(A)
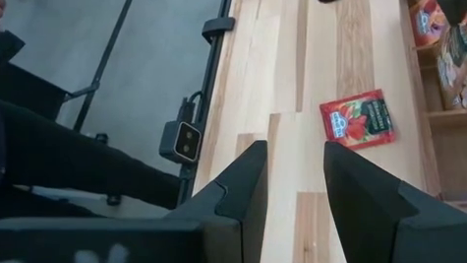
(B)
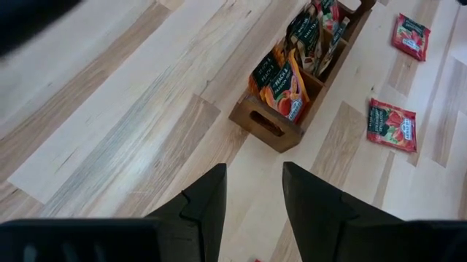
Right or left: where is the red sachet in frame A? Right
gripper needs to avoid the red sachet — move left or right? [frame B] Left
